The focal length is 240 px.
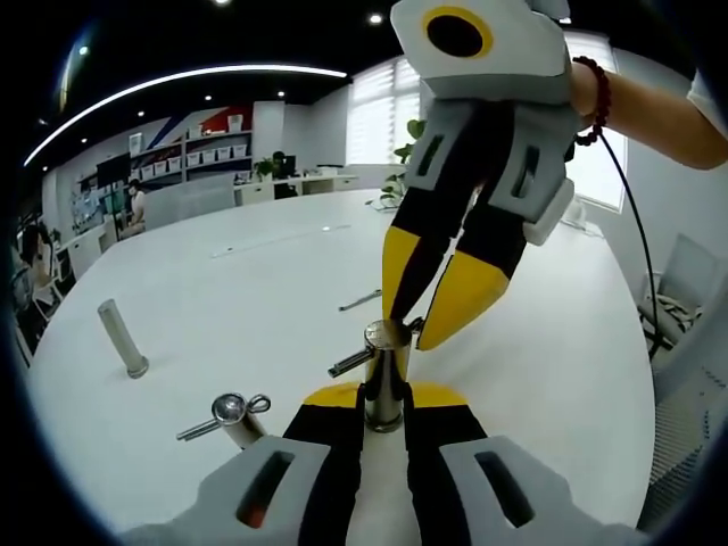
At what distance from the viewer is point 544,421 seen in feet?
0.355

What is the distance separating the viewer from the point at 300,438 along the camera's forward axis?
2.40 inches

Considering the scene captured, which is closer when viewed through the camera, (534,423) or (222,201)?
(534,423)

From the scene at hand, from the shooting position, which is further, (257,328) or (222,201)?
(222,201)

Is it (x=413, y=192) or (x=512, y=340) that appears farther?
(x=512, y=340)

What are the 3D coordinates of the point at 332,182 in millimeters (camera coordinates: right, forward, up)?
(-619, 2946, 1251)

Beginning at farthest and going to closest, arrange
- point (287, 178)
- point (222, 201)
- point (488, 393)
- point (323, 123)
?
point (323, 123) → point (287, 178) → point (222, 201) → point (488, 393)

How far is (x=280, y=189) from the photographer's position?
10.702 ft

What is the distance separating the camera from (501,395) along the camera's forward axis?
13.4cm

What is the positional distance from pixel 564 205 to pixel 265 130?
5.408 metres

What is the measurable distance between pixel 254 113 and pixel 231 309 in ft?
17.495

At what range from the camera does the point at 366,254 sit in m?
0.357

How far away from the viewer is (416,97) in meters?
2.465

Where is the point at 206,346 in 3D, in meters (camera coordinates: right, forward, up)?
(-0.147, 0.159, -0.058)

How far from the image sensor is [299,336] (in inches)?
7.35

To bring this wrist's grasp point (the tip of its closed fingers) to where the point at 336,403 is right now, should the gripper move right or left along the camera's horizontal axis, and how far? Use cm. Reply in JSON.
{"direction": "left", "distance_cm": 2.1}

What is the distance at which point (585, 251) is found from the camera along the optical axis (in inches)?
19.04

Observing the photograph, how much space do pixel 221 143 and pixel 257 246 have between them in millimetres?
4809

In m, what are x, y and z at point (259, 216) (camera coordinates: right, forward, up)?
(-0.348, 0.623, 0.178)

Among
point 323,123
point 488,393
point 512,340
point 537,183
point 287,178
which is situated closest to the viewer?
point 537,183

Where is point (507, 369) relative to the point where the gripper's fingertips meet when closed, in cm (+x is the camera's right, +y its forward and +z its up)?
(9.3, 4.0, -1.0)

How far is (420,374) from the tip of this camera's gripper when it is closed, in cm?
4.7

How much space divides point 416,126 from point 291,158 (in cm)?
305.0

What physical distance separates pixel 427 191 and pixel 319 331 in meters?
0.142

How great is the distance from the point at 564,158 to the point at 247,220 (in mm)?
688

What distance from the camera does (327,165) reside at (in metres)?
3.518

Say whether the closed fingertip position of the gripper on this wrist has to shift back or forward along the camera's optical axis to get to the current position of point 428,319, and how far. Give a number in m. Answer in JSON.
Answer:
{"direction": "back", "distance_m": 0.018}
